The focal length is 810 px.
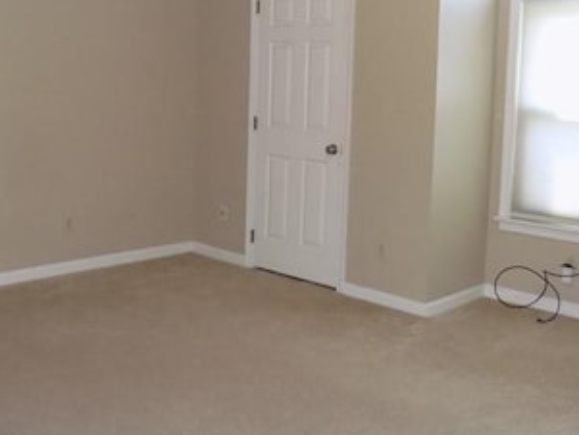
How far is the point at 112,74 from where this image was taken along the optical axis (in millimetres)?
5581

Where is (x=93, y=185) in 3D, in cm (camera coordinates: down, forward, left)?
(-22, 558, 139)

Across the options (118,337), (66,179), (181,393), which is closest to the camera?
(181,393)

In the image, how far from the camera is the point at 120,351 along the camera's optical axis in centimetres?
414

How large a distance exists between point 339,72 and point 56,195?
6.78 ft

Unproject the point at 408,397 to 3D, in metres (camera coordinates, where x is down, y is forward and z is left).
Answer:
(0.80, 3.82, -0.52)

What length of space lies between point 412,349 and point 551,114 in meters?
1.72

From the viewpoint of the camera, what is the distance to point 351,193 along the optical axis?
527 centimetres

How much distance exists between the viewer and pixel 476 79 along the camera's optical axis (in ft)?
16.7

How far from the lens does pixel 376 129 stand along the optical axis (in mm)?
5088

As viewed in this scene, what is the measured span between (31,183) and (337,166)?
6.66ft

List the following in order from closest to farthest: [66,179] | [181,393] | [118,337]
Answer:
[181,393]
[118,337]
[66,179]

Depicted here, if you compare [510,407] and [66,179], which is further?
[66,179]

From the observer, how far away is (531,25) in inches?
199

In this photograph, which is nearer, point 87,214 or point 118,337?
point 118,337

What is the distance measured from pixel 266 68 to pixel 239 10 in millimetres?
507

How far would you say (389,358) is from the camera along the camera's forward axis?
429 centimetres

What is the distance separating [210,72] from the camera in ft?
19.9

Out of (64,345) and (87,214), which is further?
(87,214)

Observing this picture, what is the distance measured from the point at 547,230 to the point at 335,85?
1.55 metres

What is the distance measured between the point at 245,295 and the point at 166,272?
74cm

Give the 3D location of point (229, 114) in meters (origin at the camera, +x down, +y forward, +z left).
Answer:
(-0.77, 5.98, 0.45)

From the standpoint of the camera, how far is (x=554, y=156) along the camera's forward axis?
5.09m
